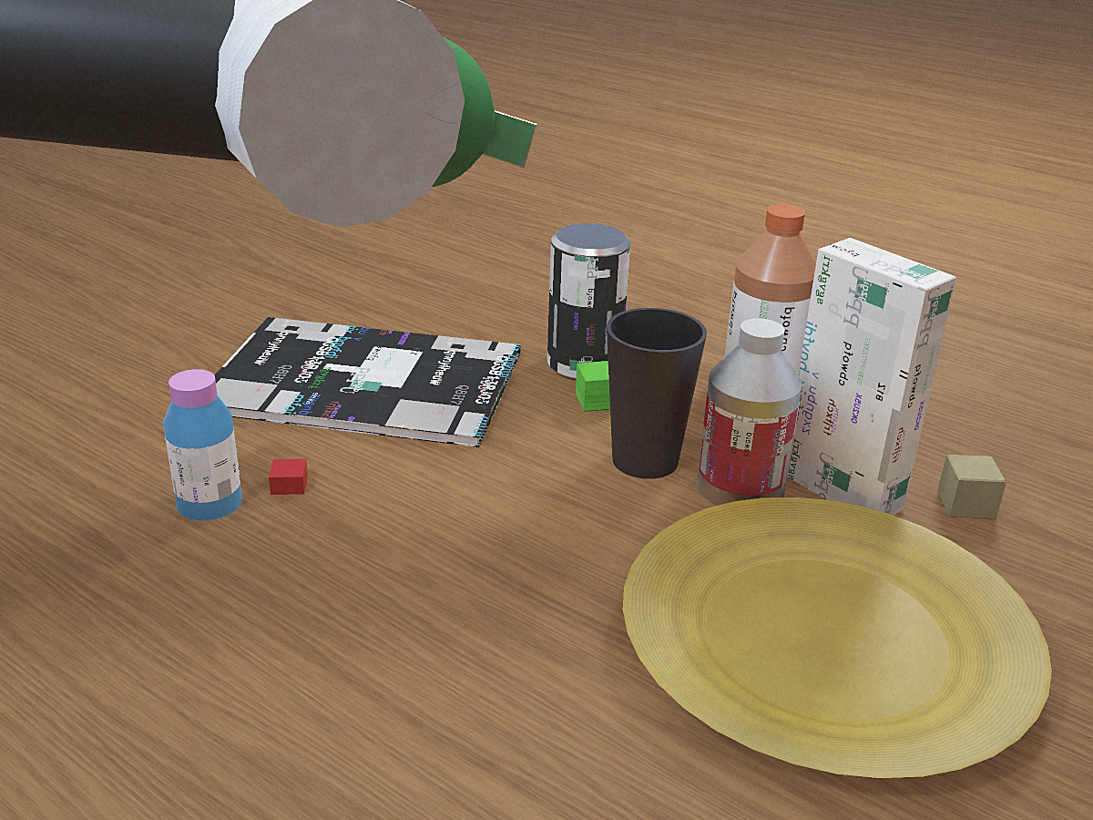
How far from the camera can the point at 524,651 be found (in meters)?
0.69

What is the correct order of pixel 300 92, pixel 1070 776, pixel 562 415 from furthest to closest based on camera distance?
pixel 562 415 > pixel 1070 776 > pixel 300 92

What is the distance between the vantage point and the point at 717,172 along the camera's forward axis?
148.2cm

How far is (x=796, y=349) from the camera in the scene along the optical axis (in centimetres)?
93.5

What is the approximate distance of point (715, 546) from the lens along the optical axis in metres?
0.76

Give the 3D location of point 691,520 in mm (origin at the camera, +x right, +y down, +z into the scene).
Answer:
(99, 76, 778)

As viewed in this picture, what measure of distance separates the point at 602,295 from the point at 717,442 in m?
0.19

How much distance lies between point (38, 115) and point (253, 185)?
40.39 inches

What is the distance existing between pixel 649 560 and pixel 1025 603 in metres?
0.23

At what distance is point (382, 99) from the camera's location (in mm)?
388

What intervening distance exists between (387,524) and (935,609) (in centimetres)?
36.8

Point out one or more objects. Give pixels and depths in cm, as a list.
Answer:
- cube [971, 486]: 80.7 cm

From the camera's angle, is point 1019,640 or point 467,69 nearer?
point 467,69

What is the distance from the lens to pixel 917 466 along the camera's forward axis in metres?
0.88

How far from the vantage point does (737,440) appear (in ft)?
2.60

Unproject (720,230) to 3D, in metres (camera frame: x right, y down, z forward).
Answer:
(0.200, -0.206, 1.304)

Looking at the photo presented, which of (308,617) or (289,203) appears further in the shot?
(308,617)

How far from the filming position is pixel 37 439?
2.872ft
